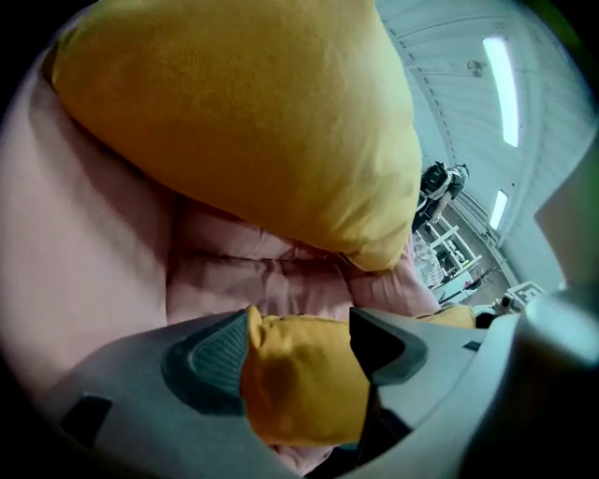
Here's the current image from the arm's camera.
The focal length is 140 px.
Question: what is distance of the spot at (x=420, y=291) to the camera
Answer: The scene depth at the spot at (x=420, y=291) is 9.8 inches.

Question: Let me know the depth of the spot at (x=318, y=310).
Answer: In this image, the depth of the spot at (x=318, y=310) is roughly 10.8 inches.

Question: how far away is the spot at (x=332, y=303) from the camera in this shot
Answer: From where the picture was taken, the spot at (x=332, y=303) is about 11.4 inches away.

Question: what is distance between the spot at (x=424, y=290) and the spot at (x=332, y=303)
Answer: Taking depth into account, the spot at (x=424, y=290) and the spot at (x=332, y=303) are 8.5 inches apart.

